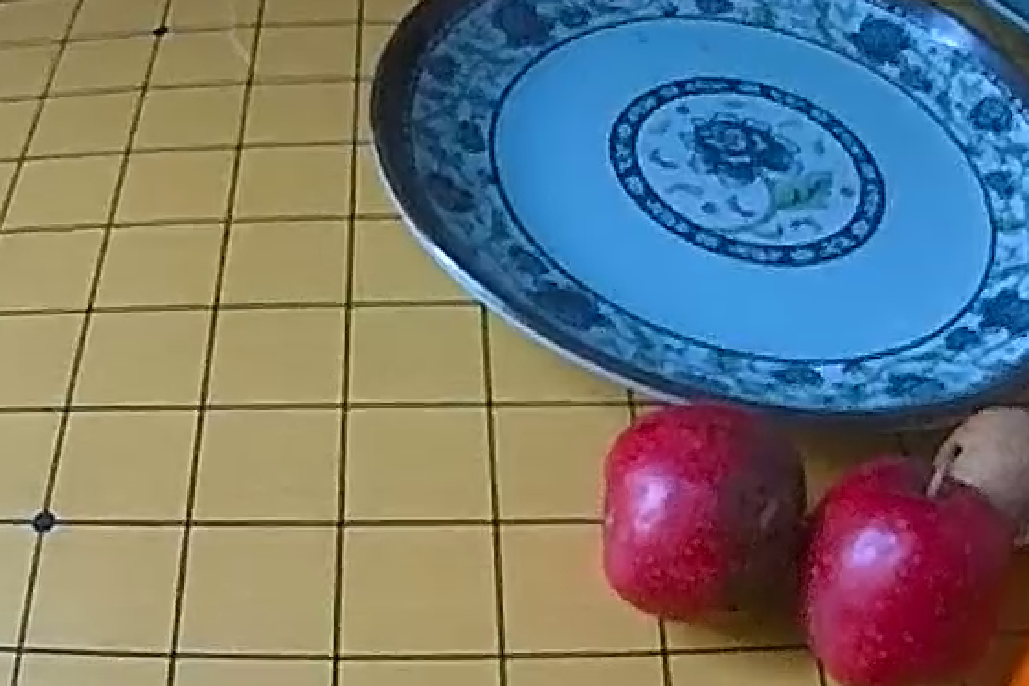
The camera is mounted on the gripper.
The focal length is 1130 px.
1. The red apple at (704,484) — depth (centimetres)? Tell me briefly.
The z-distance from the camera to the red apple at (704,484) is 14.0 cm.
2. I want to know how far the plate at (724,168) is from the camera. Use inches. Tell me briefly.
The plate at (724,168) appears at a camera distance of 8.3 in.
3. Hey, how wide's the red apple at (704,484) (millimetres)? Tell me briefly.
The red apple at (704,484) measures 27 mm across.
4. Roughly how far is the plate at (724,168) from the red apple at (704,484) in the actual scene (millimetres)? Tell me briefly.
The distance separating the plate at (724,168) and the red apple at (704,484) is roughly 96 mm.
